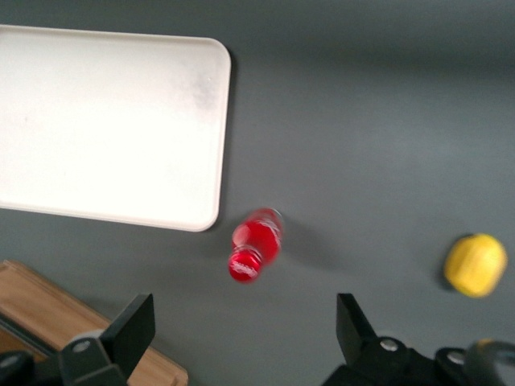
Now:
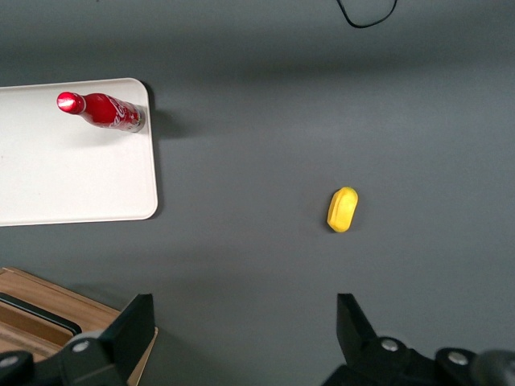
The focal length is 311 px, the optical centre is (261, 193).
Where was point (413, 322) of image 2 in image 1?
out of view
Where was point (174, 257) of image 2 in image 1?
[225, 287]
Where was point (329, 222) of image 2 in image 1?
[454, 279]
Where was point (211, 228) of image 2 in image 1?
[282, 257]
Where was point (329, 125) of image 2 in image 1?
[473, 145]
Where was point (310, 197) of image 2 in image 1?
[426, 238]
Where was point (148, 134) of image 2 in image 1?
[221, 118]
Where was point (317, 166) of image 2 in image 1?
[445, 197]
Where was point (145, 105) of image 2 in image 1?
[223, 78]
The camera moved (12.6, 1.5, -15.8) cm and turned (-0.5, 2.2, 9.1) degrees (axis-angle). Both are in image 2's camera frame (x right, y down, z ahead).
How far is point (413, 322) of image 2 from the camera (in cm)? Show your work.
In image 1: out of view, so can't triangulate
Depth ≈ 61.4 cm
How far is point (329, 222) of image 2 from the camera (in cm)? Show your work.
In image 1: (454, 279)
Lens distortion: small
Corrected for the turn = (454, 279) rotated by (0.5, -2.2, -9.1) degrees = (448, 244)
Disparity in x = 448 - 329 = 119 px
Pixels from centre = 448 - 261 = 187 px
Depth = (focal length · move right - pixels from centre · move ahead) / disparity = (311 · 12.6 - 187 · (-15.8)) / 119 = (3918.6 - (-2954.6)) / 119 = 6873.2 / 119 = 57.8 cm
